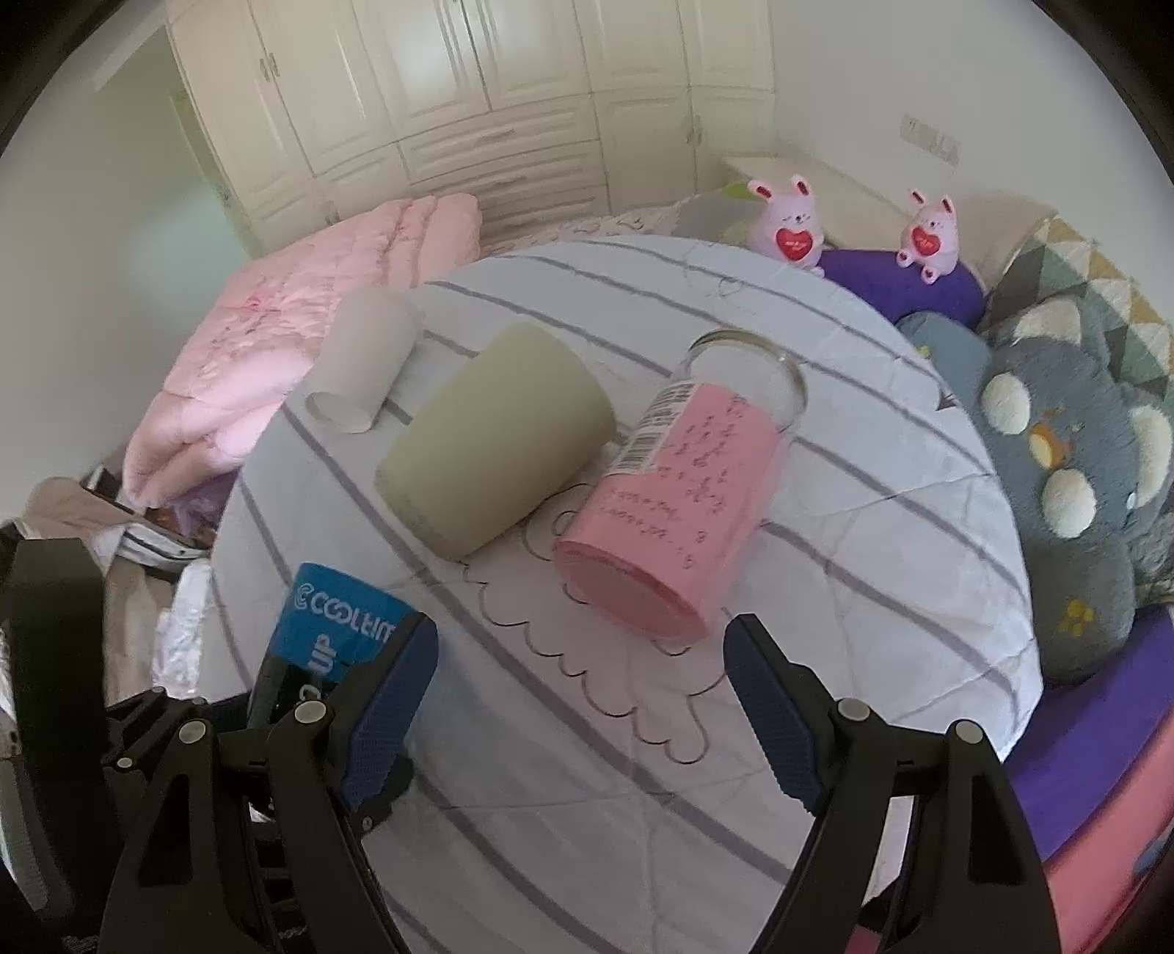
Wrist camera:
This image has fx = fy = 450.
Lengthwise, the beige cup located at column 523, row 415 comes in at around 0.10 metres.
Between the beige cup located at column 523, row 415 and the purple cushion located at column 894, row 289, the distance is 0.72 metres.
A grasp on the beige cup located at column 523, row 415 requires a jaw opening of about 0.07 metres.
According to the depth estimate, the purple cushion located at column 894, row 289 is 0.55 metres from the camera.
